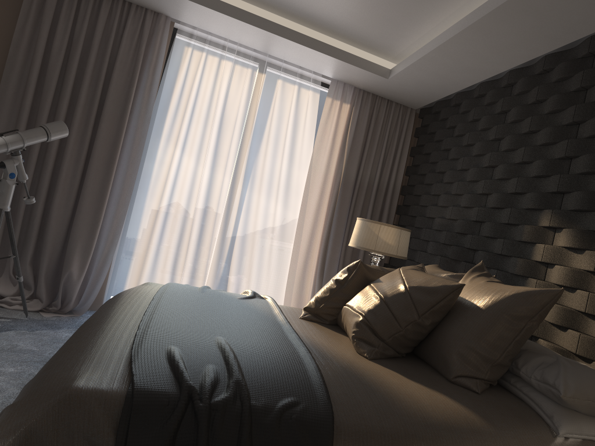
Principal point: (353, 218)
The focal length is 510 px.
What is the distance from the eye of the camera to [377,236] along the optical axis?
3742mm

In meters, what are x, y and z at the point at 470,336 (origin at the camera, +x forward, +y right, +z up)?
(2.07, 0.47, -0.48)

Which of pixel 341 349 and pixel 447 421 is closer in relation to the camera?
pixel 447 421

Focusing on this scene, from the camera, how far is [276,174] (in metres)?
4.70

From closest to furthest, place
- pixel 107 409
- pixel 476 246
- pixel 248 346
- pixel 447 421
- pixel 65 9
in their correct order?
pixel 107 409 < pixel 447 421 < pixel 248 346 < pixel 476 246 < pixel 65 9

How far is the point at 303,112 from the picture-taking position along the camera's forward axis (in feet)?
15.6

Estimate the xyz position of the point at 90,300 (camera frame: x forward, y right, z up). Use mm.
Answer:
(4055, -2090, -656)

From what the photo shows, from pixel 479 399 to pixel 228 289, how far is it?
10.4 feet

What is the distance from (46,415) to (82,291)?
10.3 ft

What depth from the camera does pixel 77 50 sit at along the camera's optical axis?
3907mm

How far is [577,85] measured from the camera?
9.43 ft

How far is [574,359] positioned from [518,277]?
0.66 meters

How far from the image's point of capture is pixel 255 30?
4057 millimetres

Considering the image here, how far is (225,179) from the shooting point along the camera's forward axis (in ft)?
15.0

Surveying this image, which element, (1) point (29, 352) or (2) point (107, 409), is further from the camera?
(1) point (29, 352)

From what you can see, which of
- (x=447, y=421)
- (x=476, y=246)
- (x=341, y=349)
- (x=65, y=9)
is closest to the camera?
(x=447, y=421)

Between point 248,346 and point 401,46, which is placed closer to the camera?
point 248,346

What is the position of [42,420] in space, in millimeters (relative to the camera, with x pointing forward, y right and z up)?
(1238, -755, -491)

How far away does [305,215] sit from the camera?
15.9ft

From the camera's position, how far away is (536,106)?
3268 millimetres

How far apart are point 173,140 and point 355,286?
8.19 ft

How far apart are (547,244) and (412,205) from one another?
78.1 inches

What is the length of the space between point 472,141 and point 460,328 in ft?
7.04
